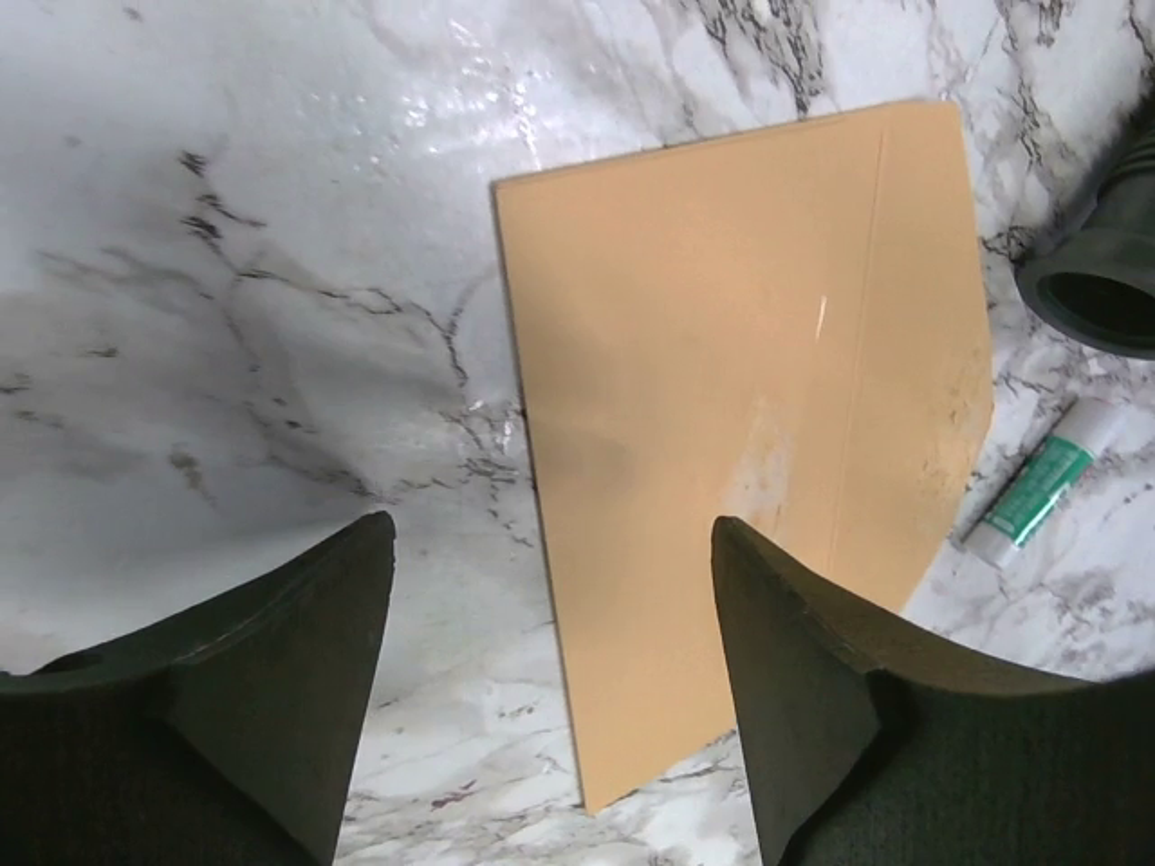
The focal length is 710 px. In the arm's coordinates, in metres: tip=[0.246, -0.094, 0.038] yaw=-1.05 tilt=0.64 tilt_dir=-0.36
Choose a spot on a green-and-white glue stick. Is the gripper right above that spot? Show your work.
Green-and-white glue stick: pixel (1092, 423)
Going straight down, the gripper lands at: (498, 474)
Gap right in the image ≈ 0.262 m
Gap up in the image ≈ -0.044 m, after correcting for the viewing angle (in raw pixels, the point is above the landing spot)
Image right, in the arm's axes = (cos(yaw), sin(yaw)) = (cos(-1.05), sin(-1.05)) = (0.498, -0.867)
Image up, in the arm's axes = (-sin(yaw), cos(yaw)) = (0.867, 0.498)
Move = gap right * image right + gap up * image up = 0.262 * (0.498, -0.867) + (-0.044) * (0.867, 0.498) = (0.092, -0.249) m
Goal = tip + move = (0.246, -0.094) + (0.092, -0.249) = (0.338, -0.343) m
Length of the move = sqrt(0.092^2 + (-0.249)^2) = 0.265 m
Lined up (within 0.02 m)? 0.265 >= 0.02, so no
